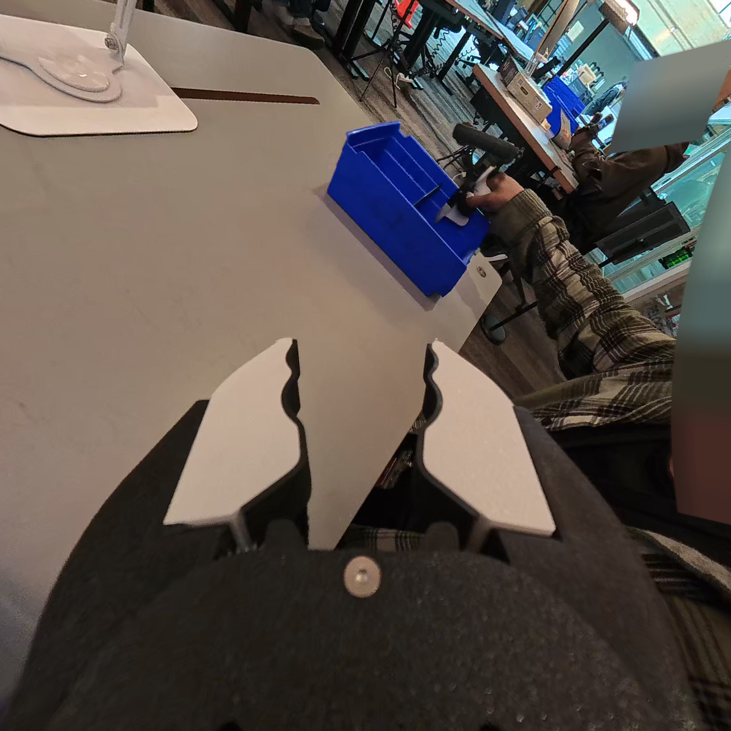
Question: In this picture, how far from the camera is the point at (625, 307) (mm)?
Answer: around 510mm

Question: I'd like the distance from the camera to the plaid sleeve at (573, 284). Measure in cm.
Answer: around 54.5cm

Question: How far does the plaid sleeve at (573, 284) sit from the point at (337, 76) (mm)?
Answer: around 3032mm

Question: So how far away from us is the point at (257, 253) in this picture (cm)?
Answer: around 41.1cm

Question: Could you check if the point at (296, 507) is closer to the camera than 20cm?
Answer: yes

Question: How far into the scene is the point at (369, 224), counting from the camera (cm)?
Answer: around 54.5cm

